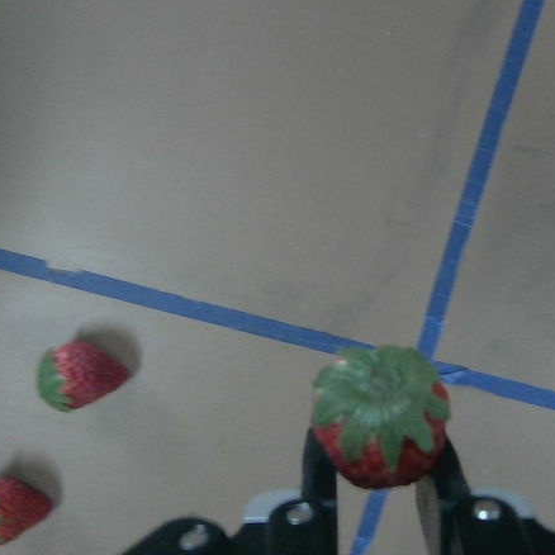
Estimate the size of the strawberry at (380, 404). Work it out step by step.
Physical span ≈ 3.1 cm
Edges: (380, 347), (380, 488)
Span in pixels = 488 − 347 = 141 px
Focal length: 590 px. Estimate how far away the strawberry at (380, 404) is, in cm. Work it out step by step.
Depth = focal length × physical span / span in pixels = 590 × 3.1 / 141 = 13.0 cm
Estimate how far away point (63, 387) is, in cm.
26.1
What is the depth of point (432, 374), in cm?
13.8
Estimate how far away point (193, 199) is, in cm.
27.8
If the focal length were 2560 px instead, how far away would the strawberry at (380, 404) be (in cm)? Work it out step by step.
Depth = focal length × physical span / span in pixels = 2560 × 3.1 / 141 = 56.3 cm
